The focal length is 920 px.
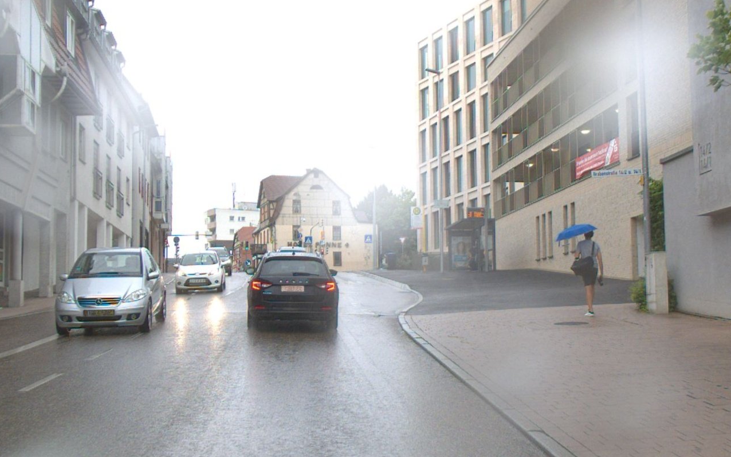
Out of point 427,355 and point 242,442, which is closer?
point 242,442

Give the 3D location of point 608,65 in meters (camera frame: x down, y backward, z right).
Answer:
(-7.11, -43.04, 11.15)

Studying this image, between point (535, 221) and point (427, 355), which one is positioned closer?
point (427, 355)

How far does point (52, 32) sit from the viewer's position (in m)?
27.8

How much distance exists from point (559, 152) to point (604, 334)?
35131 mm

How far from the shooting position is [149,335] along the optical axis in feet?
55.4

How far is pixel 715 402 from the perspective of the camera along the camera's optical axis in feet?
28.3

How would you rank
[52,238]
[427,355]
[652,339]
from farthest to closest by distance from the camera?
[52,238] > [652,339] > [427,355]

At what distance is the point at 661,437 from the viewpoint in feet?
24.1

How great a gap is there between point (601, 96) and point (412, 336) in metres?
25.3

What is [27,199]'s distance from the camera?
1045 inches

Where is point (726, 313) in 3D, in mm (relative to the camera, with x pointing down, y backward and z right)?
(1509, -17357, 6686)

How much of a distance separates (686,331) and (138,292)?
1003 centimetres

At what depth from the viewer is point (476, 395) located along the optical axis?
1008 centimetres

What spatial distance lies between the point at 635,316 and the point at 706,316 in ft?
4.20

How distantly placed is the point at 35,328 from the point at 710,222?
13619 mm

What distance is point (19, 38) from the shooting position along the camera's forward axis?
75.6ft

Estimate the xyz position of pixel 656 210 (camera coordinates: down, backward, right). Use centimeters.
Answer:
(-37, -2074, 644)

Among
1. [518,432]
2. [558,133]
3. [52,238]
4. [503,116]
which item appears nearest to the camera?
[518,432]

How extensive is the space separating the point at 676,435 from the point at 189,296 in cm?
2700

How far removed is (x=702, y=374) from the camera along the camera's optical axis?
1042 centimetres

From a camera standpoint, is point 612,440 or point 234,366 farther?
point 234,366

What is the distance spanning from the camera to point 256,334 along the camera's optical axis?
1678 cm
